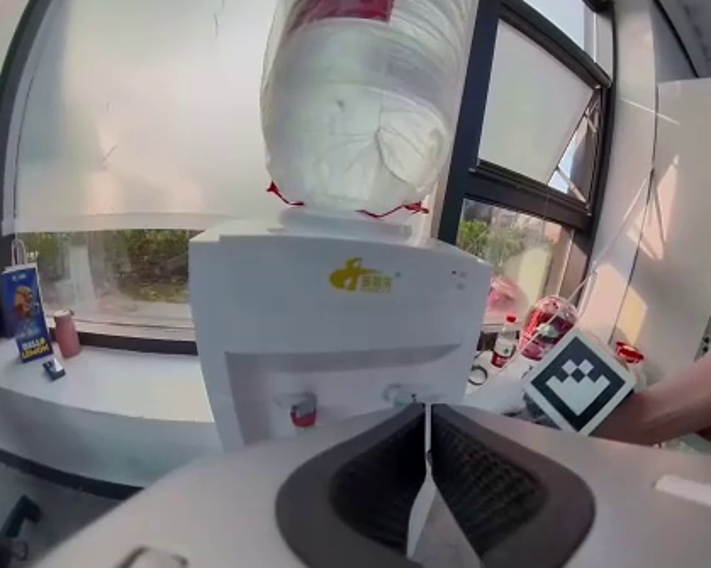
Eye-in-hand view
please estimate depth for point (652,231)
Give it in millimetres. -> Approx. 638 millimetres
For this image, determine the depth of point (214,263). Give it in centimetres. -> Approx. 20.2 centimetres
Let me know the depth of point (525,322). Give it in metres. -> Approx. 0.986 metres
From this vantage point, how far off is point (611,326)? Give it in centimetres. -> Approx. 83.2 centimetres
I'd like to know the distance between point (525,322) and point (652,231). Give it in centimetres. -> Approx. 76.4 centimetres
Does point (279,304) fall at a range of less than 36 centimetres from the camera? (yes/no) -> Yes
